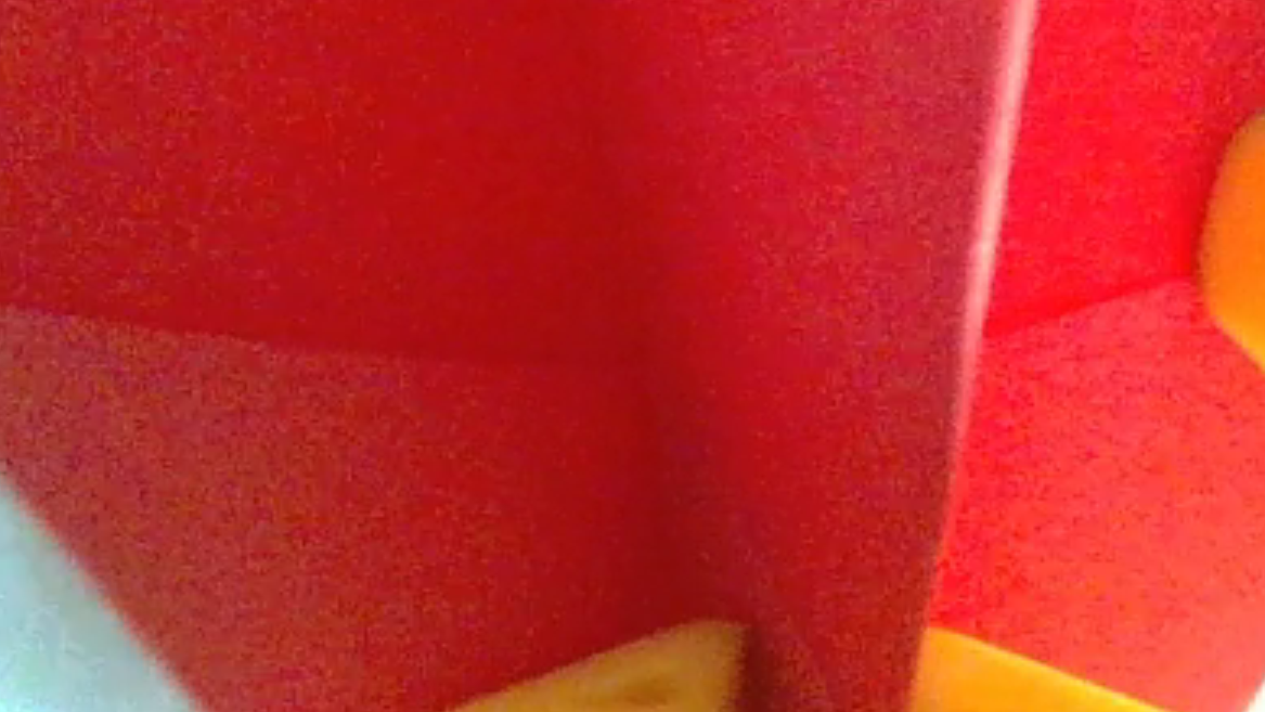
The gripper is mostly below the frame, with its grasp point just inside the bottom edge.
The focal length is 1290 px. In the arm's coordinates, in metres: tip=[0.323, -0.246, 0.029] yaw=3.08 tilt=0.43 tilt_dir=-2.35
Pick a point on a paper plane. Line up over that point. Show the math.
Paper plane: at (440, 82)
Spot straight below the gripper: (815, 689)
Gap right in the picture ≈ -0.025 m
Gap up in the picture ≈ 0.045 m
Picture right, in the arm's axes = (cos(yaw), sin(yaw)) = (cos(3.08), sin(3.08)) = (-0.998, 0.062)
Picture up, in the arm's axes = (-sin(yaw), cos(yaw)) = (-0.062, -0.998)
Move = gap right × picture right + gap up × picture up = -0.025 × (-0.998, 0.062) + 0.045 × (-0.062, -0.998) = (0.022, -0.046) m
New position = tip + move = (0.323, -0.246) + (0.022, -0.046) = (0.345, -0.292) m
Length of the move = √(0.022² + (-0.046)²) = 0.051 m
Lined up before moving (within 0.02 m)? 0.051 ≥ 0.02, so no
